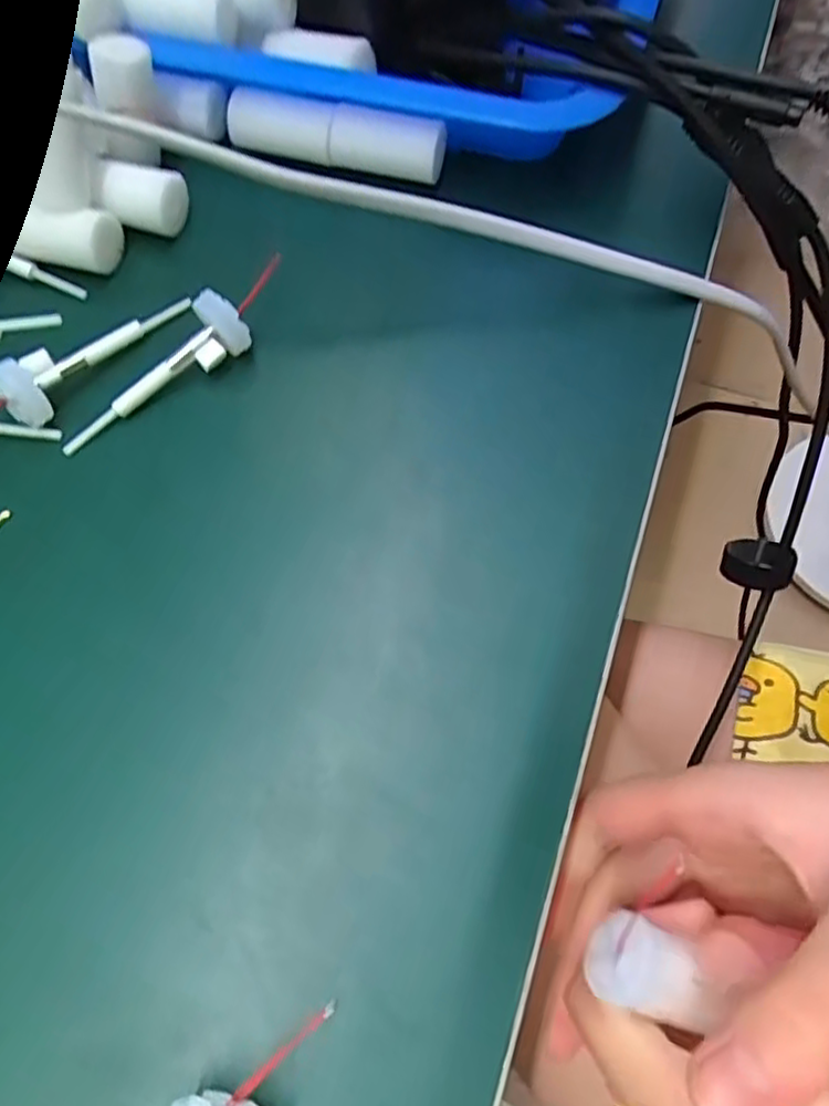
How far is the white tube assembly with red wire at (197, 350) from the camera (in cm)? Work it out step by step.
Opposite edges: (63, 453), (280, 256)
Physical size ~ 9.3 cm
Size in pixels = sqrt((280 - 63)**2 + (453 - 256)**2) = 293 px
Focal length ~ 720 px
Depth = focal length * physical size / size in pixels = 720 * 9.3 / 293 = 22.9 cm
